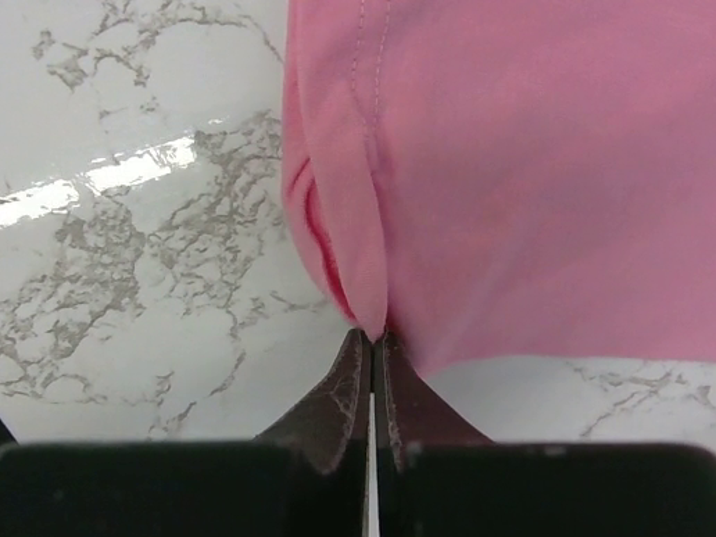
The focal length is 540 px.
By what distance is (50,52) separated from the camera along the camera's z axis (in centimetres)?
12.2

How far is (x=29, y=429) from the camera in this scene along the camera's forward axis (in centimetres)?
15.7

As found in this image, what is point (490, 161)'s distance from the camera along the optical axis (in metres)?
0.144

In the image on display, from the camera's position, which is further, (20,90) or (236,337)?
(236,337)

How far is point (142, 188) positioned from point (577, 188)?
0.116 metres

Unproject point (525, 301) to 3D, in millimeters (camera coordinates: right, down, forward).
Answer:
(51, 10, 162)

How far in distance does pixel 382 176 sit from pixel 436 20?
40mm

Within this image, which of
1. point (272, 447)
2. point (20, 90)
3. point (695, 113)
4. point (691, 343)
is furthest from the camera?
point (691, 343)

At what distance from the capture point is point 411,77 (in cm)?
13.3

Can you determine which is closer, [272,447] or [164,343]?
[272,447]

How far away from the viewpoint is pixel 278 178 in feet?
0.455

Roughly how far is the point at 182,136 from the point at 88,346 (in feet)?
0.210

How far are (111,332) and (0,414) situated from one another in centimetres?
4.1

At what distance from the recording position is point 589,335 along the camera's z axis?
0.171 m

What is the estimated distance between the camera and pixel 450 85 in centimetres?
13.5

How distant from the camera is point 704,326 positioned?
0.176 metres

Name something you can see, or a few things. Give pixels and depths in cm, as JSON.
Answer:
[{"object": "pink t-shirt", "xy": [564, 145], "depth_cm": 14.4}]

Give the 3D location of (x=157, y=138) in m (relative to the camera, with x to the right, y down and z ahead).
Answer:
(-0.048, -0.031, 0.131)
